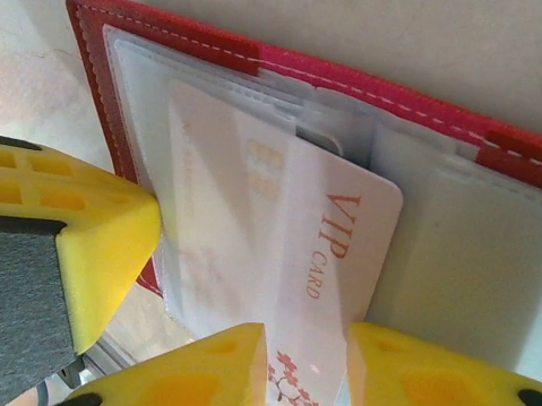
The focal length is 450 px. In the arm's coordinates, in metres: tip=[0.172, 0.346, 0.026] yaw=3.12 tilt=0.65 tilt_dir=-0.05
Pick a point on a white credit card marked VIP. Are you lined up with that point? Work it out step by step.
White credit card marked VIP: pixel (327, 233)
Where the gripper would land if lowered straight down: (329, 322)
Gap right in the image ≈ 0.001 m
Gap up in the image ≈ 0.023 m
Image right, in the arm's axes = (cos(yaw), sin(yaw)) = (cos(3.12), sin(3.12)) = (-1.000, 0.022)
Image up, in the arm's axes = (-sin(yaw), cos(yaw)) = (-0.022, -1.000)
Move = gap right · image right + gap up · image up = 0.001 · (-1.000, 0.022) + 0.023 · (-0.022, -1.000) = (-0.002, -0.023) m
Target = tip + move = (0.172, 0.346) + (-0.002, -0.023) = (0.170, 0.323) m
Length of the move = √((-0.002)² + (-0.023)²) = 0.023 m
Lined up (within 0.02 m)? 0.023 ≥ 0.02, so no
